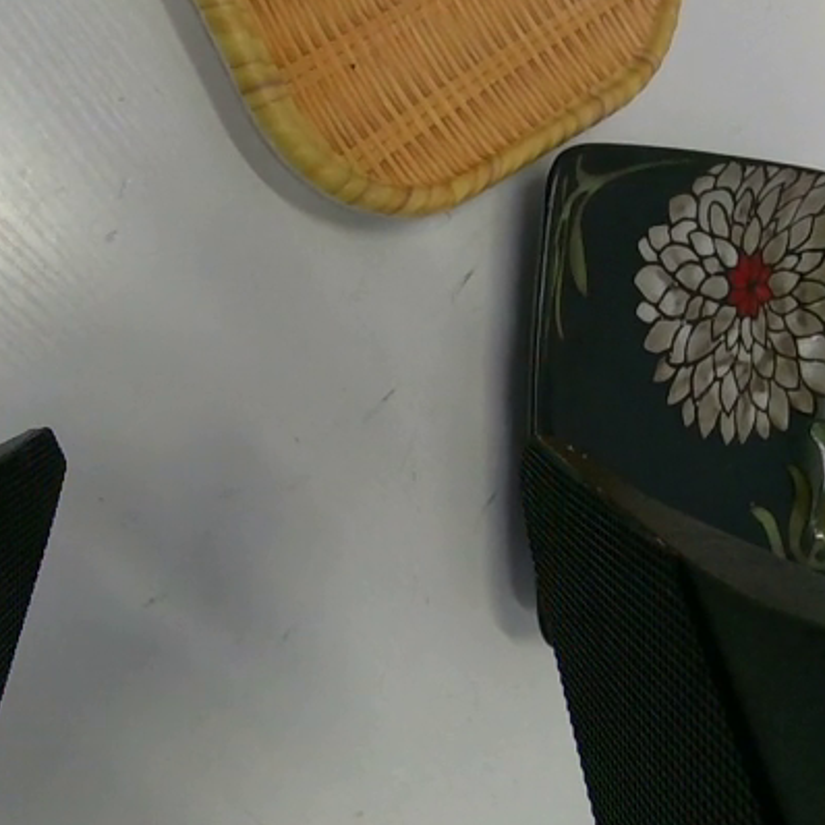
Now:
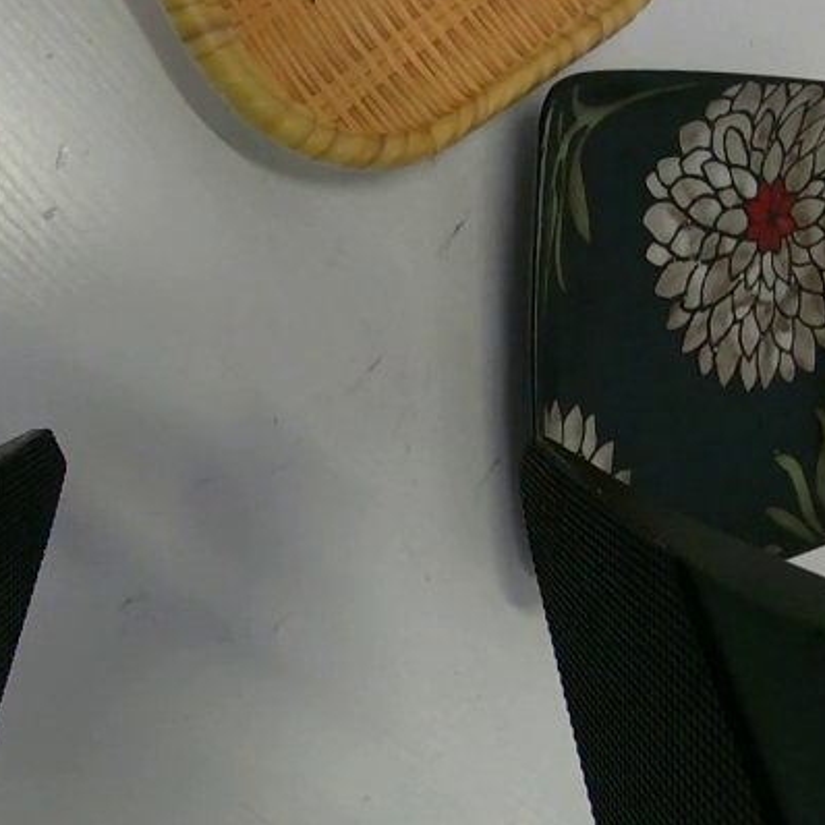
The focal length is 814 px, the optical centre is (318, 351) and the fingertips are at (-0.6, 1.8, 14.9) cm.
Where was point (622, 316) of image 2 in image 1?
[613, 366]
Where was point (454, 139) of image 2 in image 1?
[471, 195]
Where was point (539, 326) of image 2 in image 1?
[539, 369]
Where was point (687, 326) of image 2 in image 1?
[672, 380]
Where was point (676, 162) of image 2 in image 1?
[666, 230]
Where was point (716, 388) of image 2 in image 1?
[697, 440]
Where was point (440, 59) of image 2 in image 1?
[461, 124]
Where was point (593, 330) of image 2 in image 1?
[587, 377]
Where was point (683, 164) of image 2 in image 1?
[671, 232]
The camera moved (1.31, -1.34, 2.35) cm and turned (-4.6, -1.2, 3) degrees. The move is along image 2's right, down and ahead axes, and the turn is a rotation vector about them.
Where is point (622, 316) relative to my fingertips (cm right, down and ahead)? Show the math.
Same point in image 1: (613, 366)
Lens distortion: small
With the camera's turn undone = (613, 366) rotated by (4.6, 1.2, -3) degrees = (632, 284)
Shift in y = 284 − 316 = -32 px
Pixels from centre = 284 − 351 = -67 px
Depth = (focal length × move down − pixels from centre × move ahead) / shift = (814 × (-1.34) − (-67) × 2.35) / (-32) = (-1090.76 − (-157.45)) / (-32) = -933.31 / (-32) = 29.2 cm
Right of the camera = (x − centre x) × depth / focal length = (622 − 318) × 29.2 / 814 = 10.9 cm
Down from the camera = (y − centre y) × depth / focal length = (316 − 351) × 29.2 / 814 = -1.3 cm
From the fingertips = (right, down, depth) − fingertips = (10.9, -1.3, 29.2) − (-0.6, 1.8, 14.9) = (11.5, -3.1, 14.3) cm
Is that point where the fingertips would close? no
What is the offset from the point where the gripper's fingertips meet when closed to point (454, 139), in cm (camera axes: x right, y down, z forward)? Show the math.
Same point in image 1: (471, 195)
Lens distortion: small
With the camera's turn undone = (471, 195) rotated by (4.6, 1.2, -3) degrees = (482, 117)
Shift in x = 482 − 454 = 28 px
Pixels from centre = 482 − 318 = 164 px
Depth = (focal length × move right − pixels from centre × move ahead) / shift = (814 × 1.31 − 164 × 2.35) / 28 = (1066.34 − 385.4) / 28 = 680.94 / 28 = 24.3 cm
Right of the camera = (x − centre x) × depth / focal length = (454 − 318) × 24.3 / 814 = 4.1 cm
Down from the camera = (y − centre y) × depth / focal length = (139 − 351) × 24.3 / 814 = -6.3 cm
From the fingertips = (right, down, depth) − fingertips = (4.1, -6.3, 24.3) − (-0.6, 1.8, 14.9) = (4.7, -8.1, 9.4) cm
Is that point where the fingertips would close? no
